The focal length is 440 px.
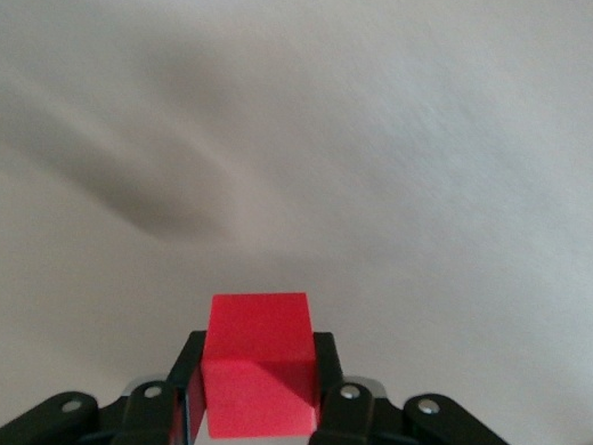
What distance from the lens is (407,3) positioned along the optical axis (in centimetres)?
17.4

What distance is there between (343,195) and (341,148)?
25 millimetres

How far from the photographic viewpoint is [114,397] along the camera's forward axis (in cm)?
27.5

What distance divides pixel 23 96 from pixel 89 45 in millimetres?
37

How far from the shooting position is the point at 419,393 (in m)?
0.300

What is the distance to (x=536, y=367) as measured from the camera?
30.0 centimetres

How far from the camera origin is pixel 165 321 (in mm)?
247

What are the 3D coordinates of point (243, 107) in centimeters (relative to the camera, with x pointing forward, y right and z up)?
(18.9, -2.3, 5.0)

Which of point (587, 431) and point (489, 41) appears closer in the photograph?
point (489, 41)

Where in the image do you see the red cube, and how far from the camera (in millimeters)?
(261,363), 138 millimeters

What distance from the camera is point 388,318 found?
263 mm

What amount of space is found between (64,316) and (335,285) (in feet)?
0.490

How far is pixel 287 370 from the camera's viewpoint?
139 millimetres

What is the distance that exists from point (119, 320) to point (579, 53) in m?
0.261

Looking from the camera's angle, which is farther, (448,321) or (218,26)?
(448,321)

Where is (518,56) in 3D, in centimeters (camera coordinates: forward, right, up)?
(18.8, 9.6, 7.2)

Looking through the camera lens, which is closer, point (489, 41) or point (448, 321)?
point (489, 41)

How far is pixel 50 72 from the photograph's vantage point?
0.175m
